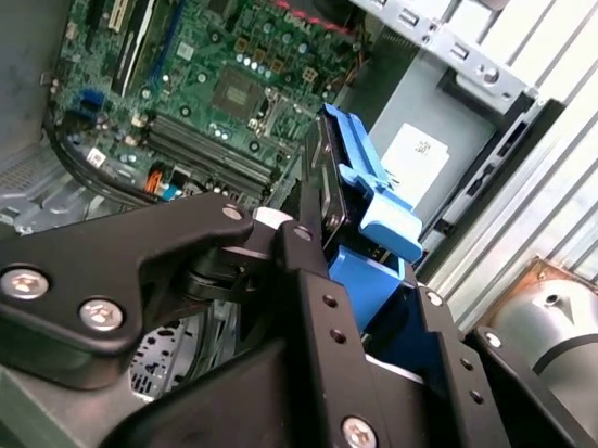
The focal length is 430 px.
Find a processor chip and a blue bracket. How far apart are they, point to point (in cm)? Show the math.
Processor chip: pixel (238, 94), depth ≈ 41.2 cm
Blue bracket: pixel (390, 225), depth ≈ 12.9 cm
Gap across the image ≈ 17.3 cm
Depth gap = 41.2 − 12.9 = 28.3 cm
Distance = √(gap across the image² + depth gap²) = √(17.3² + 28.3²) = 33.2 cm
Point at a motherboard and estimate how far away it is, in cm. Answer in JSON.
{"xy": [194, 97], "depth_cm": 41.2}
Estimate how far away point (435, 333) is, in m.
0.102
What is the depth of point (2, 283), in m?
0.062
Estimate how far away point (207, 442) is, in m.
0.059
